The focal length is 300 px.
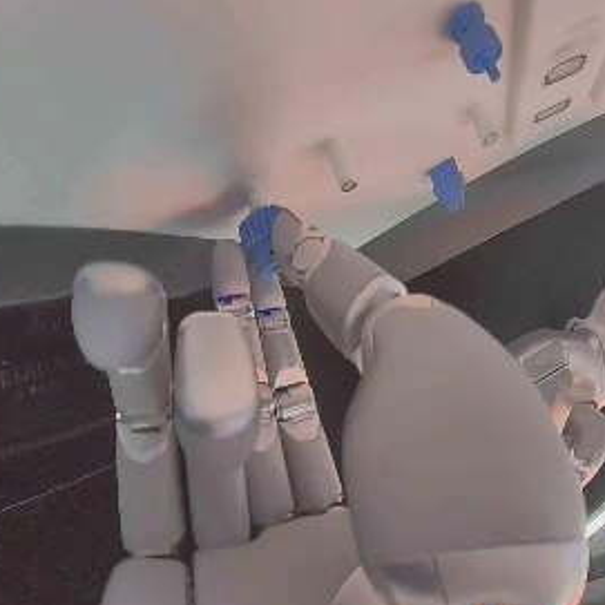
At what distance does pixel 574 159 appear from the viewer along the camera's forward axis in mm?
232

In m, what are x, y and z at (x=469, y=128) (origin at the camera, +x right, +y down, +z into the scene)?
(0.090, -0.081, 0.142)

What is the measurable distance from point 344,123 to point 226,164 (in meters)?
0.049

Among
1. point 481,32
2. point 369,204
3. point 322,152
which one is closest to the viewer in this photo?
point 481,32

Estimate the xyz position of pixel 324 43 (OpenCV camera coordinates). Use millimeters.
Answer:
(5, -62, 78)

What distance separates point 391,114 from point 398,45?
0.116ft

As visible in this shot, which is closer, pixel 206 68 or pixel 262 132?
pixel 206 68

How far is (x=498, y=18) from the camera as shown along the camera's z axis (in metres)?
0.075

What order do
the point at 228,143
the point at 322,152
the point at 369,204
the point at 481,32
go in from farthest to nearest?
the point at 369,204 > the point at 322,152 > the point at 228,143 > the point at 481,32

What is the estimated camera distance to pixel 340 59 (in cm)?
8.5

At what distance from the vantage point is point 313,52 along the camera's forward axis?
80 millimetres

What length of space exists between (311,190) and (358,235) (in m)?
0.103

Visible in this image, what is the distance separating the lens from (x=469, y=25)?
0.237ft

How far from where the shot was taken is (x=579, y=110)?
134 mm

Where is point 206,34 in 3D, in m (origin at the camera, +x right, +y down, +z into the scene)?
(-0.026, -0.054, 0.064)

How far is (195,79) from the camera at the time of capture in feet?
0.245

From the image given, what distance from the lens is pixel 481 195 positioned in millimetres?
262

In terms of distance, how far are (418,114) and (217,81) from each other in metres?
0.090

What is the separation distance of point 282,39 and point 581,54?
0.132 m

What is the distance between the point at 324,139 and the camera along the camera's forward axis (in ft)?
0.400

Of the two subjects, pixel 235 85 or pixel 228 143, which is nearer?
pixel 235 85

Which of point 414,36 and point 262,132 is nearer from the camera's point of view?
point 414,36

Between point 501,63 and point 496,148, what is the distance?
92 mm
